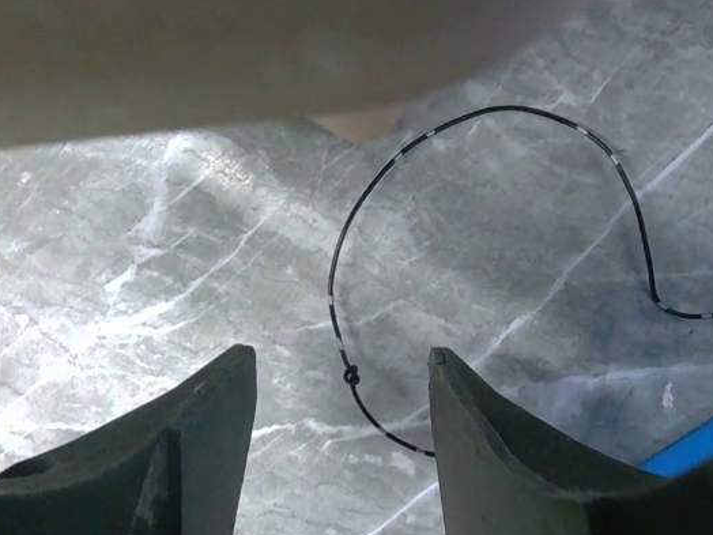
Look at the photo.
* **the spot at pixel (2, 117) camera depth (cm):** 19.0
* **the spot at pixel (188, 281) camera depth (cm):** 18.8
* **the spot at pixel (294, 464) camera depth (cm):** 19.0
* **the spot at pixel (464, 306) camera depth (cm):** 18.3
* **the spot at pixel (683, 229) camera depth (cm):** 17.7
